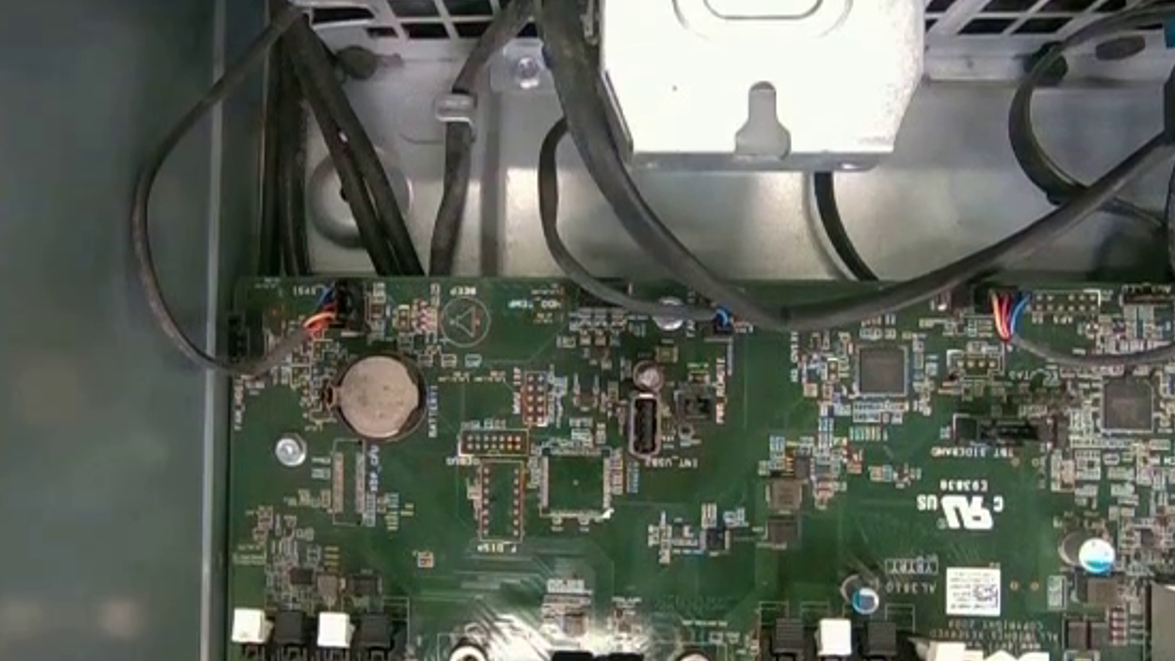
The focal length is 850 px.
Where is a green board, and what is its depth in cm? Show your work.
Position in the image: (903, 455)
Edges: (231, 543), (1147, 583)
Size in the image = √((1147 - 231)² + (583 - 543)²) = 917 px
True size ≈ 22.4 cm
Distance = focal length · true size / size in the image = 850 · 22.4 / 917 = 20.8 cm
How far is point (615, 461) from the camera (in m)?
0.209
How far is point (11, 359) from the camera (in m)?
0.140
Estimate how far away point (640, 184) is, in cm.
22.3
